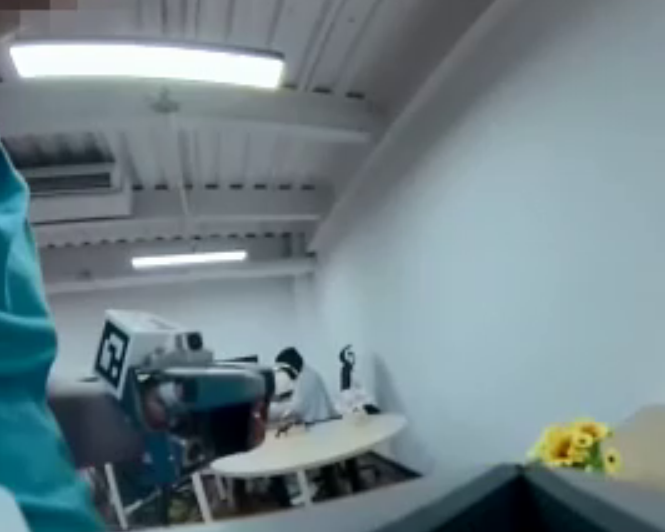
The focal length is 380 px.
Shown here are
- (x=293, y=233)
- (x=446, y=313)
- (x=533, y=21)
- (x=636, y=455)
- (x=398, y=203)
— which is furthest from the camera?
(x=293, y=233)

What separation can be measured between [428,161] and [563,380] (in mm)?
1438

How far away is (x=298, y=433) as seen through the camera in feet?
6.55

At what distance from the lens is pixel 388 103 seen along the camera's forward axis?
2.44 m

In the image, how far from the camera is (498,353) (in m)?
1.62

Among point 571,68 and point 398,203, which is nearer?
point 571,68

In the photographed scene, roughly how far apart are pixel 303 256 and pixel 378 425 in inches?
140.15

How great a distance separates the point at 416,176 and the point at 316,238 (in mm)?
2316

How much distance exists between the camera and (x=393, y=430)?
5.429 ft

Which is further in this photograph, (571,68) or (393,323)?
(393,323)

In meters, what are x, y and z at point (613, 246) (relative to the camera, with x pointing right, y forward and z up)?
(0.880, 0.982, 0.081)

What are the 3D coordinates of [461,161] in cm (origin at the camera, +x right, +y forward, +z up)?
(60.7, 180.9, 53.9)

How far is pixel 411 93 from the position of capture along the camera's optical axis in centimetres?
211.7

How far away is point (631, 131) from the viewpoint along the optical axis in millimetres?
888

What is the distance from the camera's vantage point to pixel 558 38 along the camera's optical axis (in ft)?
3.77

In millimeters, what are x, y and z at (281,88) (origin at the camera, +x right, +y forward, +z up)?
(-391, 2562, 1143)

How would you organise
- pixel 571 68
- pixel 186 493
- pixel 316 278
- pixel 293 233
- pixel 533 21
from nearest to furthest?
pixel 571 68 < pixel 533 21 < pixel 186 493 < pixel 316 278 < pixel 293 233

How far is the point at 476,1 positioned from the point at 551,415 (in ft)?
6.27

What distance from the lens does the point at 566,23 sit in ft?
3.63

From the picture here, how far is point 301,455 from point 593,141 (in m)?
1.64

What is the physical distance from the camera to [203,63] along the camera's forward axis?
1570 mm

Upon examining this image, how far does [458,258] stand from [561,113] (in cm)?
91.5
